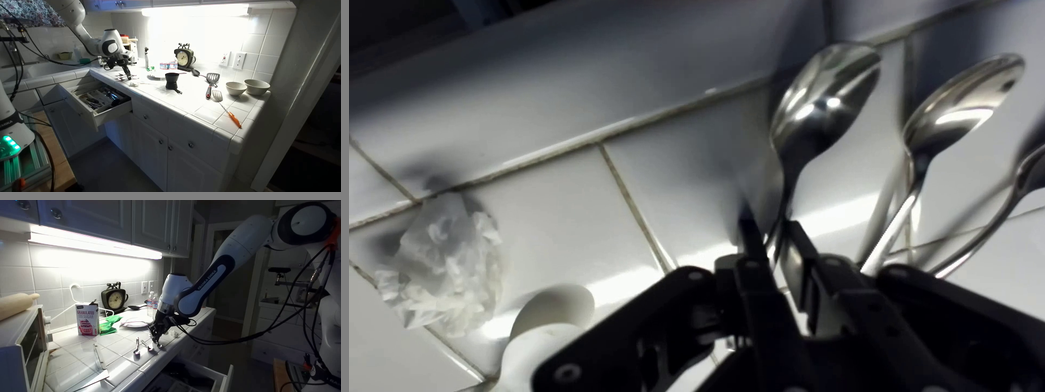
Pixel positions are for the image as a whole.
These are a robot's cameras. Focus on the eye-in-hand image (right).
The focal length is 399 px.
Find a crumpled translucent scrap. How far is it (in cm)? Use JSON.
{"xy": [446, 260], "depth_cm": 13.3}
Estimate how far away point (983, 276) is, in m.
0.215
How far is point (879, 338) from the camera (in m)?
0.087
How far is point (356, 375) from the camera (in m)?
0.196
